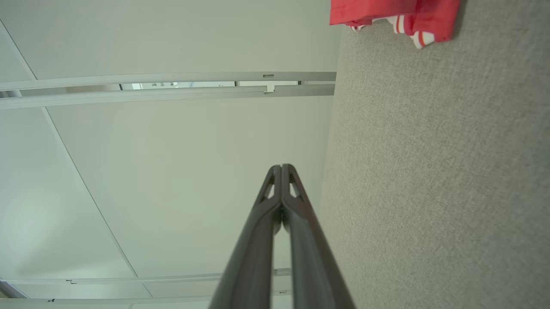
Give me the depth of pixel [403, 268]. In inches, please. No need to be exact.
Approx. 8 in.

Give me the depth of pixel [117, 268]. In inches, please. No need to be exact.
Approx. 43 in.

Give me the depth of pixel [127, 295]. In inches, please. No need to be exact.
Approx. 48 in.

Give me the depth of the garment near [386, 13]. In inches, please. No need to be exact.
Approx. 5 in.

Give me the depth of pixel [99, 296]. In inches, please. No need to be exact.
Approx. 48 in.

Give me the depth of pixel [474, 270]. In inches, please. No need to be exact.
Approx. 5 in.

